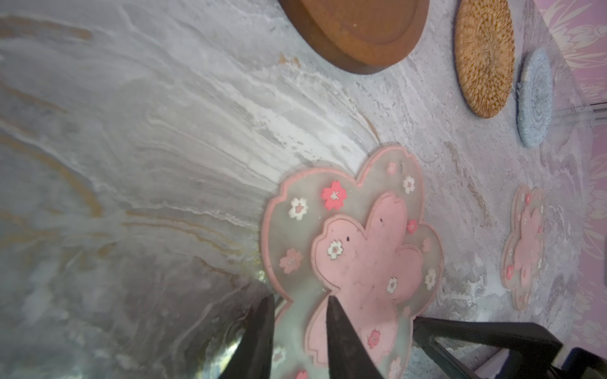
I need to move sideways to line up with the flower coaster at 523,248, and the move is 29 cm to the right.
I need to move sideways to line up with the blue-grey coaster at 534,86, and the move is 27 cm to the right.
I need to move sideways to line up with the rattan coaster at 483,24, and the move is 16 cm to the right.
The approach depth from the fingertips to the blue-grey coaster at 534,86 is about 20 cm.
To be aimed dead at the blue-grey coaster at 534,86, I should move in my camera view up.
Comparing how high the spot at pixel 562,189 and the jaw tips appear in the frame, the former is higher.
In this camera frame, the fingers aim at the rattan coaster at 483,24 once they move up.
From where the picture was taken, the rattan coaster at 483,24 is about 18 cm away.
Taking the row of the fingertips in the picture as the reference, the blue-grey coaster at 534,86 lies above it.
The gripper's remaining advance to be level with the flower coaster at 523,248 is 14 cm.
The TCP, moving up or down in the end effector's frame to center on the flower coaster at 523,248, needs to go 10 cm down.
